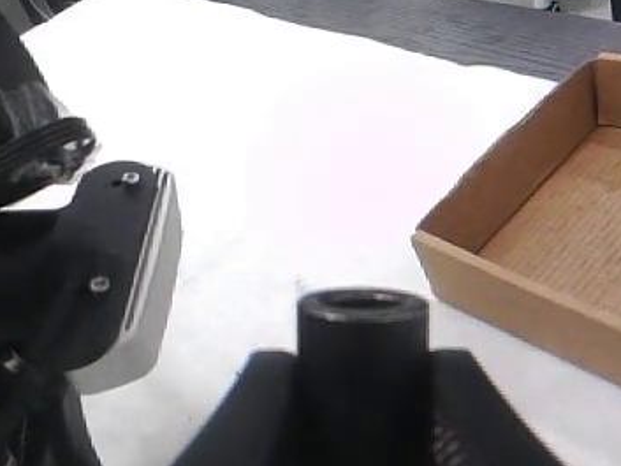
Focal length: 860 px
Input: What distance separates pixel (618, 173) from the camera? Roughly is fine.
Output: 413 mm
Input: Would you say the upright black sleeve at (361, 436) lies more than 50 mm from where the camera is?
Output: yes
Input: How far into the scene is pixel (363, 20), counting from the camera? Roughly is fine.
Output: 618 mm
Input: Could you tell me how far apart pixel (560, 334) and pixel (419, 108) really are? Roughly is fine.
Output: 213 mm
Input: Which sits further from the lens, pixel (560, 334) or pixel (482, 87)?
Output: pixel (482, 87)
